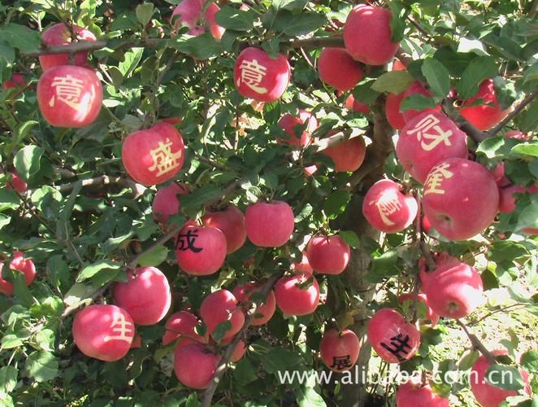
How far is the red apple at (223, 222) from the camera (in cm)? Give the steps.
Endpoints: (207, 211), (238, 249)
Actual size ≈ 12.1 cm
Size in the image = √((238 - 207)² + (249 - 211)²) = 49 px
Focal length ≈ 540 px
Depth = focal length · actual size / size in the image = 540 · 12.1 / 49 = 133.3 cm
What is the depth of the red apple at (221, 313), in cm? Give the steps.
Endpoints: (210, 294), (233, 337)
Actual size ≈ 12.9 cm
Size in the image = √((233 - 210)² + (337 - 294)²) = 49 px
Depth = focal length · actual size / size in the image = 540 · 12.9 / 49 = 142.2 cm
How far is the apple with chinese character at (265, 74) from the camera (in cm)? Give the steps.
Endpoints: (233, 74), (290, 74)
Actual size ≈ 11.6 cm
Size in the image = 290 - 233 = 57 px
Depth = focal length · actual size / size in the image = 540 · 11.6 / 57 = 109.9 cm
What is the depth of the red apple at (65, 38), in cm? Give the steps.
Endpoints: (41, 38), (96, 38)
Actual size ≈ 11.4 cm
Size in the image = 96 - 41 = 55 px
Depth = focal length · actual size / size in the image = 540 · 11.4 / 55 = 111.9 cm
